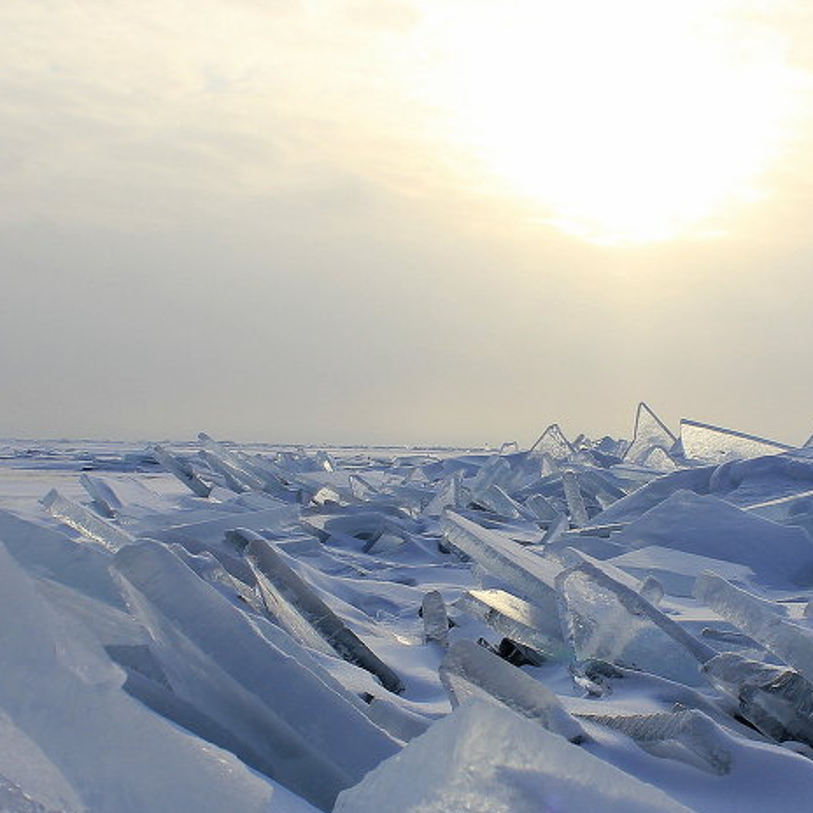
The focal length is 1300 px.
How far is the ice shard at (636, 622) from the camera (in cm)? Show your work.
Endpoints: (561, 570), (695, 686)
Physical size ≈ 28.3 cm
Size in pixels = √((695 − 561)² + (686 − 570)²) = 177 px
Distance = focal length × physical size / size in pixels = 1300 × 28.3 / 177 = 207.9 cm
